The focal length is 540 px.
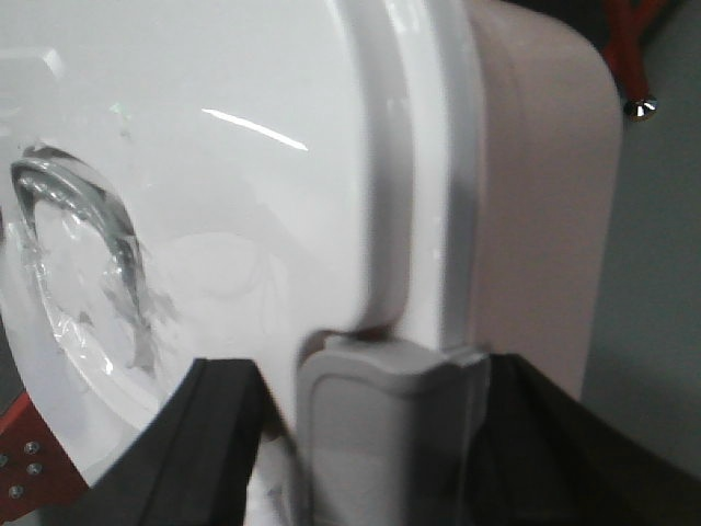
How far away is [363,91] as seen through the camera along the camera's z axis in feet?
0.28

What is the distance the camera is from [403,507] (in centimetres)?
9.5

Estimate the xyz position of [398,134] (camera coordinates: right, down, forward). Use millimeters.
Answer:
(8, -17, 85)

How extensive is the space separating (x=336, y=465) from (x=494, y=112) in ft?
0.23

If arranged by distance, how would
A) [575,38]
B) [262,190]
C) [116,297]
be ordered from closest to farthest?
[262,190] < [575,38] < [116,297]

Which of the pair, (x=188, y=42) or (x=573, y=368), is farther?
(x=573, y=368)

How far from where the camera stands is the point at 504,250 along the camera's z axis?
0.348 feet

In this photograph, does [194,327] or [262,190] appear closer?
[262,190]

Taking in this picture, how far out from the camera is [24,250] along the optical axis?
22.4cm

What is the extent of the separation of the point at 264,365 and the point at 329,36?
6.8 centimetres

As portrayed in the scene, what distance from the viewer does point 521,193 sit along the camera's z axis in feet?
0.35

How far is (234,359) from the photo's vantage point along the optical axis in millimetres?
104

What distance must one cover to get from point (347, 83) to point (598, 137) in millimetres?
67

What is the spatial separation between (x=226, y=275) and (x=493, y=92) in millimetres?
60

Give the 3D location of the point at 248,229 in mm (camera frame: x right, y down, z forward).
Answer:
(-18, -3, 98)

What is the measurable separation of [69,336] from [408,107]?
0.21m

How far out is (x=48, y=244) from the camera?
7.66 inches

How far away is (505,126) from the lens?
0.10 meters

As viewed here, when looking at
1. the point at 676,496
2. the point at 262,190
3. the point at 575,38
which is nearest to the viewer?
the point at 676,496

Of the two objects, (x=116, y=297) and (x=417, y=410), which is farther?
(x=116, y=297)

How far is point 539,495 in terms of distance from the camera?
0.246 feet

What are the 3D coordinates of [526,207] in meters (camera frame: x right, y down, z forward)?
(0.036, -0.008, 0.109)
